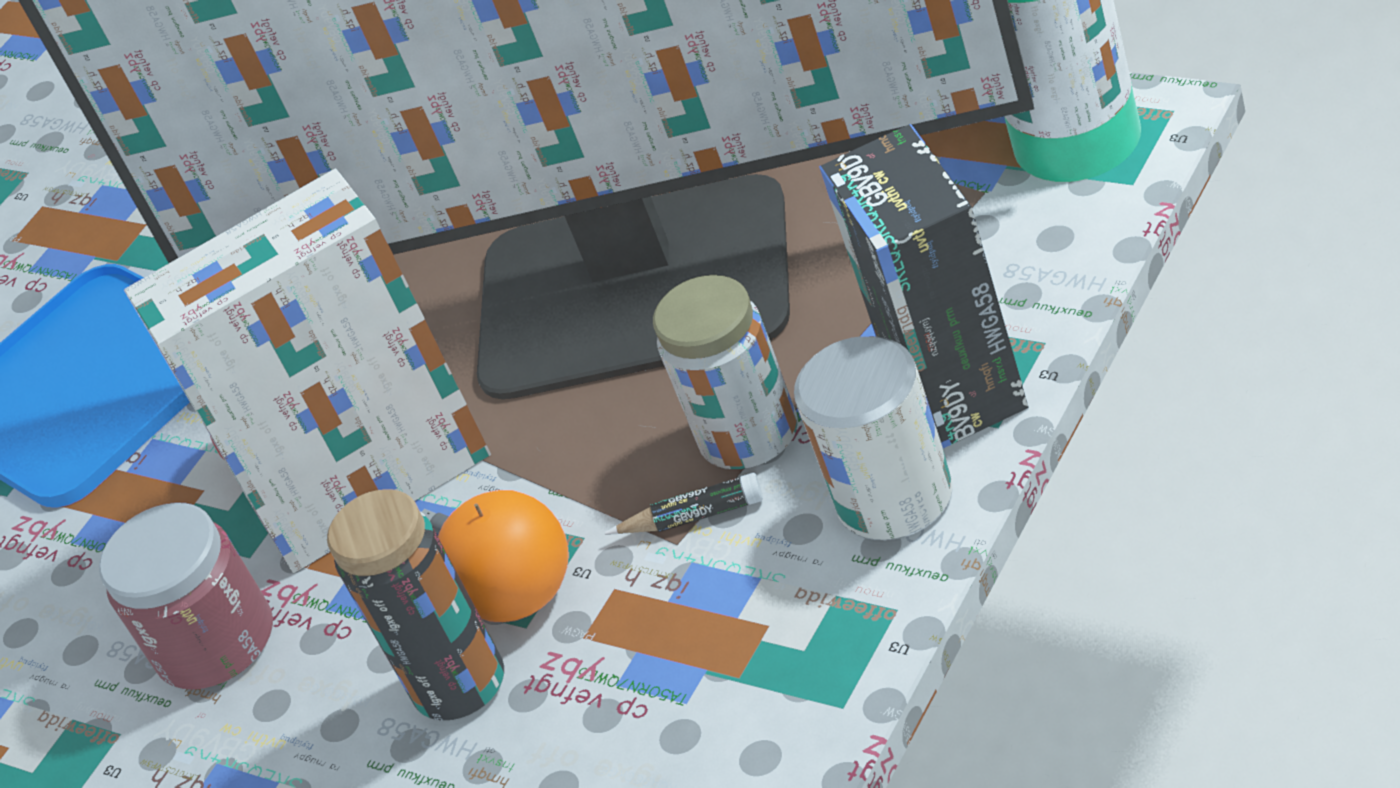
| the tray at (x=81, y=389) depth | 6.4 feet. |
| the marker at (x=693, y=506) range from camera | 5.5 feet. |
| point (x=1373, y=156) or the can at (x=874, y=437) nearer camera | The can at (x=874, y=437). |
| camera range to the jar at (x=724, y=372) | 5.4 feet. |
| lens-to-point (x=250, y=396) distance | 5.5 feet. |
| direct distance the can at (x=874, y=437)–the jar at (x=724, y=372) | 0.4 feet. |
